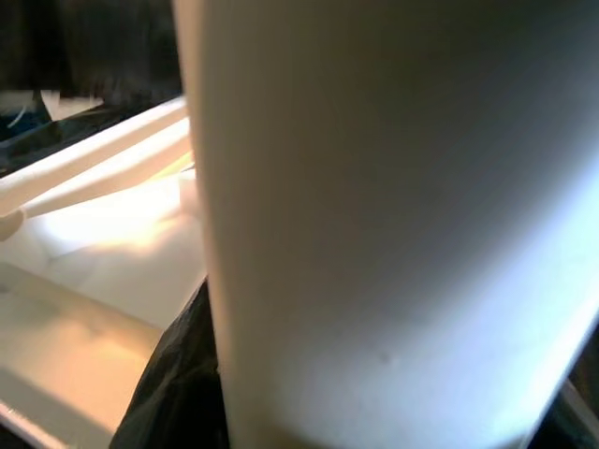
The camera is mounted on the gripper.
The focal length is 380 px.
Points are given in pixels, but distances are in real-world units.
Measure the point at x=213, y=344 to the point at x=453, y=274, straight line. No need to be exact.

Looks like 4 cm.

